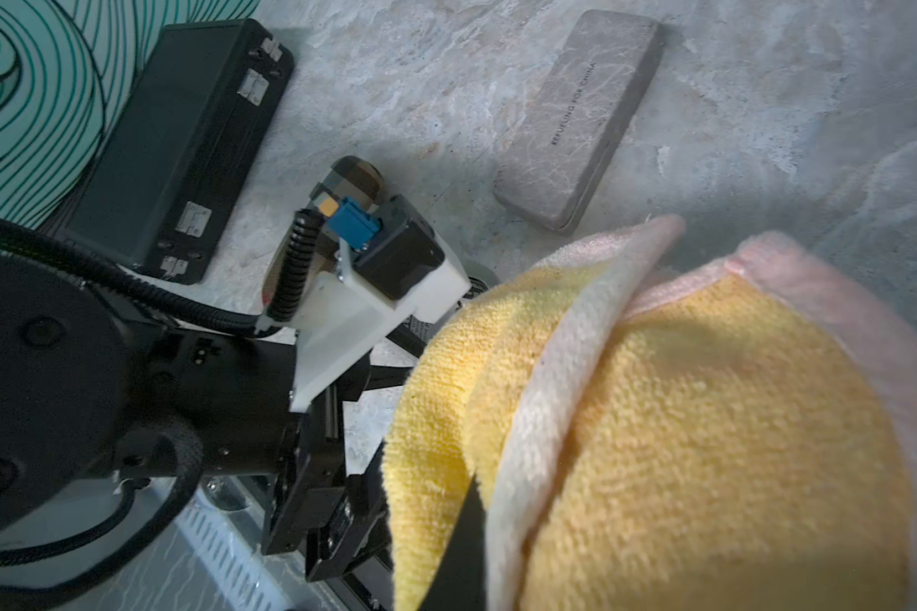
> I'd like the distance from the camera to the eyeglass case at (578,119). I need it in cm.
27.9 cm.
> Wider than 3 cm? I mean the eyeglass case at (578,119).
Yes.
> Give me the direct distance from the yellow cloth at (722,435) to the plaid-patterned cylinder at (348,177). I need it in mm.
361 mm.
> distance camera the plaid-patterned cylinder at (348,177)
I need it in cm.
35.1 cm.
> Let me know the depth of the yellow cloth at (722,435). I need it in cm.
7.1 cm.
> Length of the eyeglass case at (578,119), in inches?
6.6 in.
